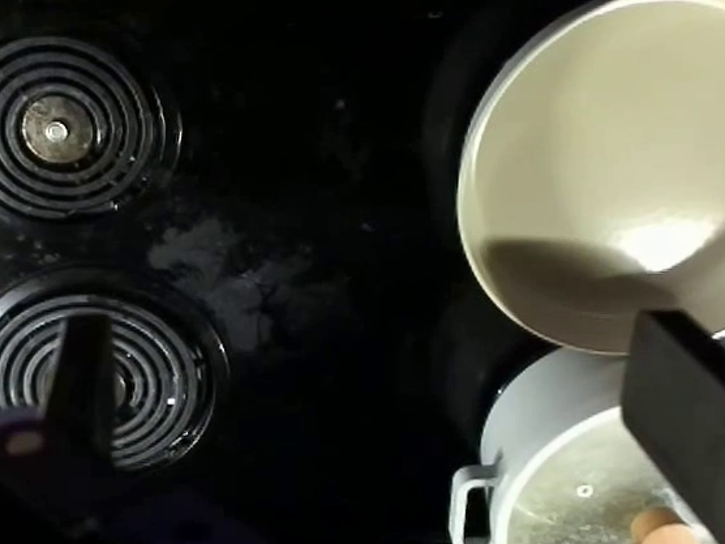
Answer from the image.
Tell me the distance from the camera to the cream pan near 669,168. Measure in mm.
Roughly 794 mm.

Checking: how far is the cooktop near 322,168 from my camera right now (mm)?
Roughly 771 mm.

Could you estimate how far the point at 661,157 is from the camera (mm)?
Roughly 790 mm.

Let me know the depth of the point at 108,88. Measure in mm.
Roughly 711 mm.

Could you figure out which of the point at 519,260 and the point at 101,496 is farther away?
The point at 519,260.

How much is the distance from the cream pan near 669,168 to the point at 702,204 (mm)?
Roughly 41 mm.

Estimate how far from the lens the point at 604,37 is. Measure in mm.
Roughly 734 mm.

